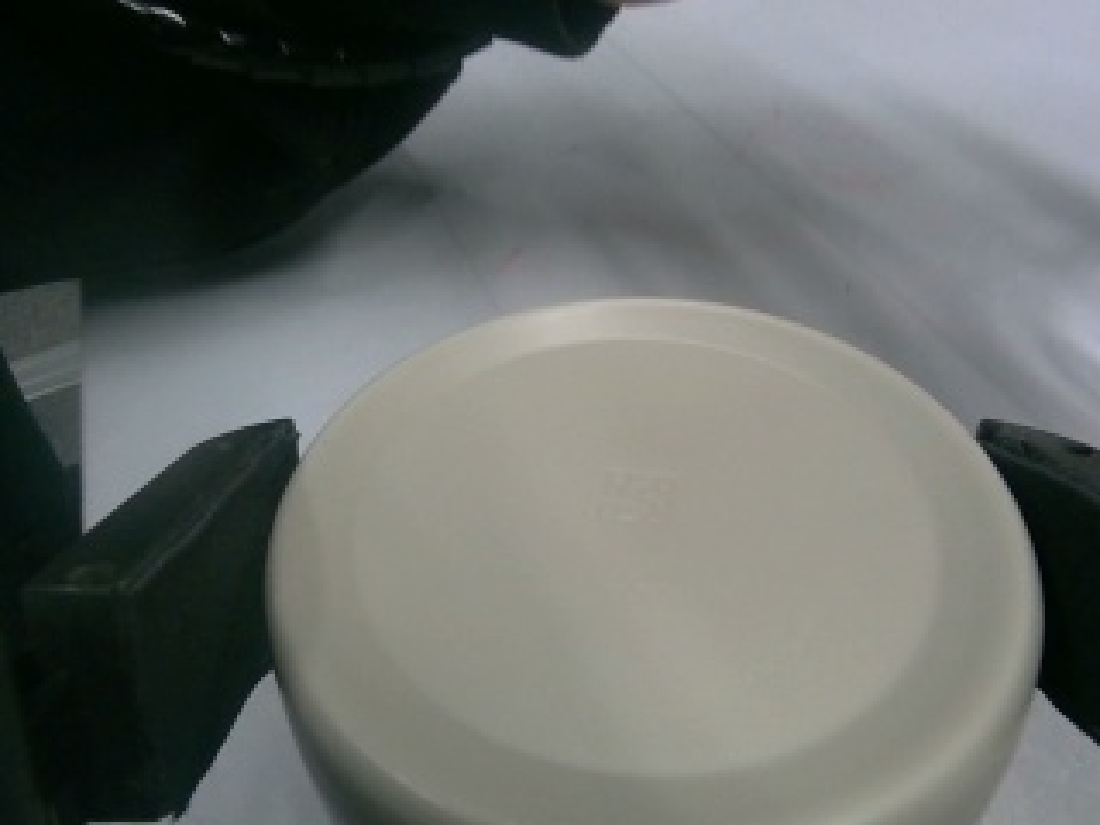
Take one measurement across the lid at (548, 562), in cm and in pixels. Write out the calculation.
True size ≈ 7.4 cm
Edges: (273, 562), (1032, 562)
Apparent size = 1032 − 273 = 759 px
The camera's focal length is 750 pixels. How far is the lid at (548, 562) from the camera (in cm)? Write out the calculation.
Depth = focal length × true size / apparent size = 750 × 7.4 / 759 = 7.3 cm
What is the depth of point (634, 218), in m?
0.215
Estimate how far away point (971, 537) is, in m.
0.073
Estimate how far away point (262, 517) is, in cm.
8.0
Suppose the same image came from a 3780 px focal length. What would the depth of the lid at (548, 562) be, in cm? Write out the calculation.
Depth = focal length × true size / apparent size = 3780 × 7.4 / 759 = 36.9 cm
